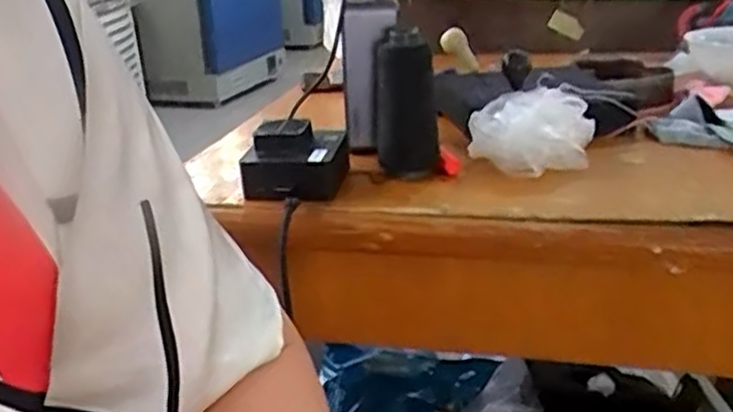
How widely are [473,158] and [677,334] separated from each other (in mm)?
212

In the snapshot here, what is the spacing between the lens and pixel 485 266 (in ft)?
1.764

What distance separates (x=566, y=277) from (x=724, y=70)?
472 millimetres

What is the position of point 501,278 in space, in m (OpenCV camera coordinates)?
(0.096, 0.052, 0.540)

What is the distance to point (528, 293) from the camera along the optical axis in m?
0.538

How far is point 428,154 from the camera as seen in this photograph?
2.015 feet

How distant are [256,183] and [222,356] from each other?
0.287 m

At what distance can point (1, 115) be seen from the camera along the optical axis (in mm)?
208

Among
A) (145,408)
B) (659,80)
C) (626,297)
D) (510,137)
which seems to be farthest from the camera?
(659,80)

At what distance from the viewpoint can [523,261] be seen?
52.7 cm

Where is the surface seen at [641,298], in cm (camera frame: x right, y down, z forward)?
(18.5, 6.3, 51.1)

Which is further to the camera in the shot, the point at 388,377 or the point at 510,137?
the point at 388,377

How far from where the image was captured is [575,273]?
1.695ft

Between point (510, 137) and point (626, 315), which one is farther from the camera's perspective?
point (510, 137)

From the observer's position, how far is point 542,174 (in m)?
0.588

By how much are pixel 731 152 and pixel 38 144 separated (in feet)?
1.849

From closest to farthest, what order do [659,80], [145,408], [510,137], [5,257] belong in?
[5,257] < [145,408] < [510,137] < [659,80]

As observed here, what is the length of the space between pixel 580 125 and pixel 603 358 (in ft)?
0.625

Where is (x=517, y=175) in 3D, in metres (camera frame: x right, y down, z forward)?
(0.119, -0.024, 0.597)

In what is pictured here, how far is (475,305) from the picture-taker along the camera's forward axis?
1.829ft

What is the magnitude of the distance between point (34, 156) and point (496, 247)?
1.209 ft

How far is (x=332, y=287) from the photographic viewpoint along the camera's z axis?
1.848 ft

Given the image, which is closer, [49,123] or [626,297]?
[49,123]
